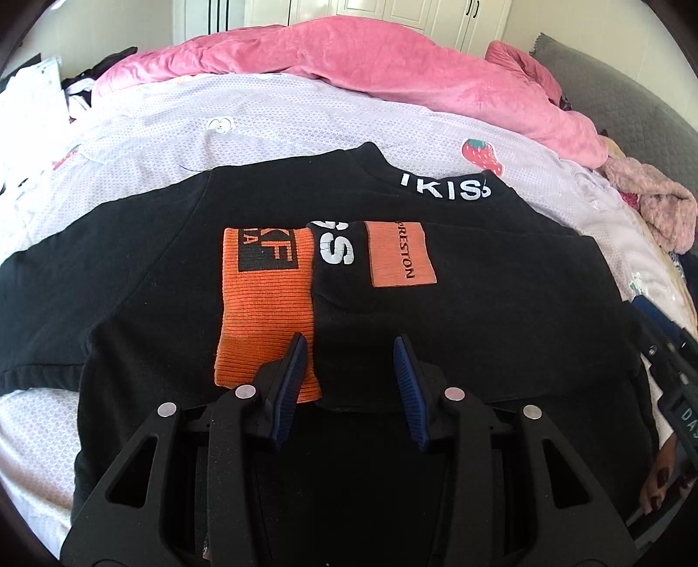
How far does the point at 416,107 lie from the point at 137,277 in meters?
0.400

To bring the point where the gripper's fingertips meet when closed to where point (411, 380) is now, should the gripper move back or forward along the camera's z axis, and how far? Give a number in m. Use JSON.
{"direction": "back", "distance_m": 0.044}

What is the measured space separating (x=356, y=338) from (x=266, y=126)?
245 mm

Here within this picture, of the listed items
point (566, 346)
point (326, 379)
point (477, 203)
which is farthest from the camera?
point (477, 203)

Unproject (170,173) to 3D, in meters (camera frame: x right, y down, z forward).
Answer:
(-0.159, -0.093, 0.189)

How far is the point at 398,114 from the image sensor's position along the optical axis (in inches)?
11.96

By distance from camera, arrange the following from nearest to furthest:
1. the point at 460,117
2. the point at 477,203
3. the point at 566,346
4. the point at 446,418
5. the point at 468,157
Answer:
1. the point at 446,418
2. the point at 566,346
3. the point at 477,203
4. the point at 468,157
5. the point at 460,117

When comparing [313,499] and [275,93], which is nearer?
[313,499]

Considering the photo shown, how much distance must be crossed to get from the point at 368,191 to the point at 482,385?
148 millimetres

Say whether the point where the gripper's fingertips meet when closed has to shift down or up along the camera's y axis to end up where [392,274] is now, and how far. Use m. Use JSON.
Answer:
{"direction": "up", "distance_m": 0.037}

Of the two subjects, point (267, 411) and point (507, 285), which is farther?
point (507, 285)

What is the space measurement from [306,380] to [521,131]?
511mm

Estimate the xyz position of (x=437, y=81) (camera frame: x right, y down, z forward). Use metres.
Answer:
(0.136, -0.301, 0.314)

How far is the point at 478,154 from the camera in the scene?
0.281 m

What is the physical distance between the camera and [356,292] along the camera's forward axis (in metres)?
0.139

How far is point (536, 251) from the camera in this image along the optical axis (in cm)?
18.4

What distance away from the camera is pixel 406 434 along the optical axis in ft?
0.324

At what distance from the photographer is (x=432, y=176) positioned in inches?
9.18

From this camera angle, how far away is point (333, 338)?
0.121m

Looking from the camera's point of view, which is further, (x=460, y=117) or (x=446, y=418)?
(x=460, y=117)

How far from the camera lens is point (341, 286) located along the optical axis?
138 mm

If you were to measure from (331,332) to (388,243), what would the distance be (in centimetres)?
7.0

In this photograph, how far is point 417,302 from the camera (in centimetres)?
14.2

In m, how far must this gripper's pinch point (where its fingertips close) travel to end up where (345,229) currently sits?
0.069

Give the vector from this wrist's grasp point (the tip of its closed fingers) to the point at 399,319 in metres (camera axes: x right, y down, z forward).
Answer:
(0.026, -0.014, 0.002)

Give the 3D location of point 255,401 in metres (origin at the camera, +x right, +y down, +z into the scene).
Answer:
(-0.029, 0.038, 0.074)

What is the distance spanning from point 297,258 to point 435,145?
231mm
